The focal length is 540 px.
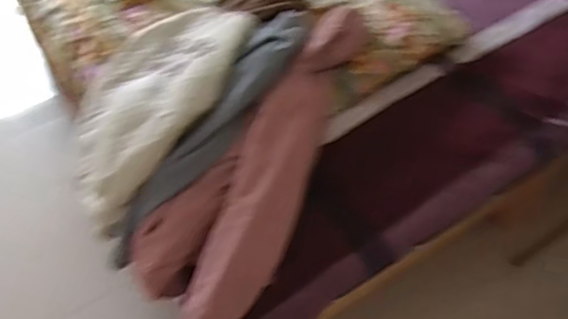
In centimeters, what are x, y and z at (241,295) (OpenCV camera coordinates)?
(-8.5, 26.9, 105.3)

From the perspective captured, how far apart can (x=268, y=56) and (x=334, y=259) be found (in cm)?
48.3

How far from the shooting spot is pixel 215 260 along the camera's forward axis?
1.05 meters

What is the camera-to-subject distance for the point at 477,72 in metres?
1.51

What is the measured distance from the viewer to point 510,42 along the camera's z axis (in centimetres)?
155.4

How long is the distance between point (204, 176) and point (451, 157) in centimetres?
65.5

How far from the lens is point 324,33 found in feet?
4.45

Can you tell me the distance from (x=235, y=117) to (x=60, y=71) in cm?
75.2

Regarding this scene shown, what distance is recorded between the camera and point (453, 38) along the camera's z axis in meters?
1.50

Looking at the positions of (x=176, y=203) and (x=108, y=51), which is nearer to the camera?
(x=176, y=203)

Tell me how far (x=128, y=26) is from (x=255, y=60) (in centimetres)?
49.3

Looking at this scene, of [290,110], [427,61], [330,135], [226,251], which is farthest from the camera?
[427,61]

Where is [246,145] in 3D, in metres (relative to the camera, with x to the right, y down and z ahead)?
(-0.081, -0.029, 1.143)

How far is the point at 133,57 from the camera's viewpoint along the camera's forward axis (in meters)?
1.42

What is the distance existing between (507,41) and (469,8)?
22.4 cm

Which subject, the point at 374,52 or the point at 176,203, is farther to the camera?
the point at 374,52

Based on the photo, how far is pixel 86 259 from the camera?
1.41 metres

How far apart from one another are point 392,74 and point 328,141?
0.25 meters

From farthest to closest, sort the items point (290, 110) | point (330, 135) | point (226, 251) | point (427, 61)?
point (427, 61) → point (330, 135) → point (290, 110) → point (226, 251)

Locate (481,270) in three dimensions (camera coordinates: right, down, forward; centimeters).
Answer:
(59.3, 33.7, 166.3)

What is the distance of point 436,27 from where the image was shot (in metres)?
1.47

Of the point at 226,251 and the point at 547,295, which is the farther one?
the point at 547,295

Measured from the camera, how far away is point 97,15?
5.275 feet
